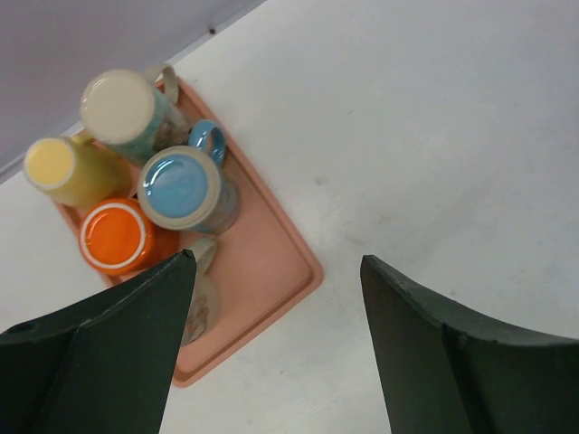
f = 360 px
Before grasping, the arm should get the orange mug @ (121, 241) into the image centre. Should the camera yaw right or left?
Left.

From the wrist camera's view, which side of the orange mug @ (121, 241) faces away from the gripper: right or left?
Left.

